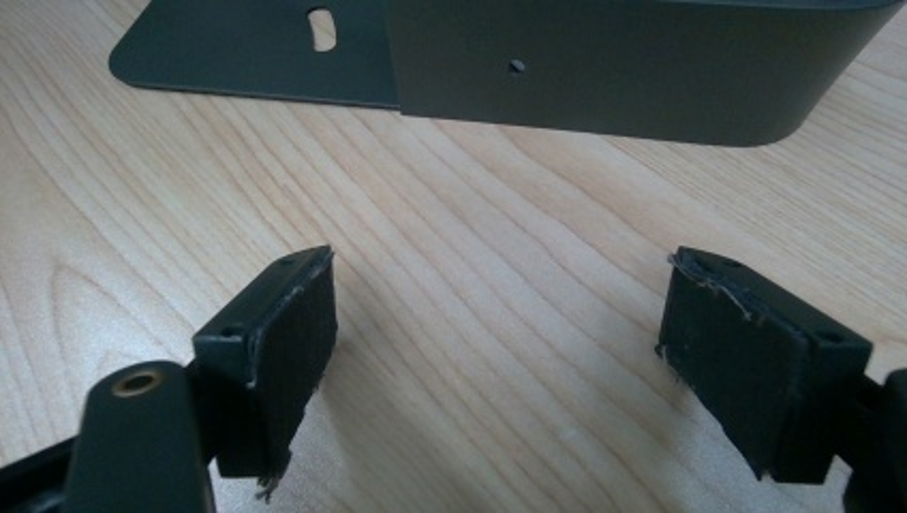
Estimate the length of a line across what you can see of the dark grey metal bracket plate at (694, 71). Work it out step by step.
Real span ≈ 20.8 cm
Opposite edges: (114, 72), (839, 72)
Span in pixels = 839 - 114 = 725 px
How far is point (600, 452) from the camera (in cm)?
9.3
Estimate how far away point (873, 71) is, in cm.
14.3
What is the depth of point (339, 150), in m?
0.133
